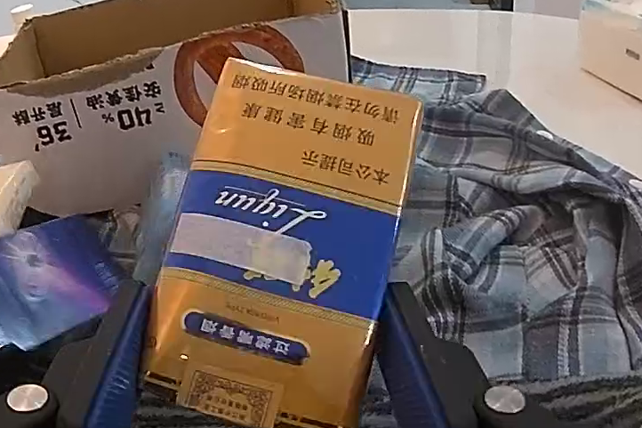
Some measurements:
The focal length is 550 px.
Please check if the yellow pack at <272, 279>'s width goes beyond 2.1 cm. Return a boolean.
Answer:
true
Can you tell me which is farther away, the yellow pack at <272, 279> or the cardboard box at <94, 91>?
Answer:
cardboard box
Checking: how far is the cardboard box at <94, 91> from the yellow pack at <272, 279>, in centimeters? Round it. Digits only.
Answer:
20
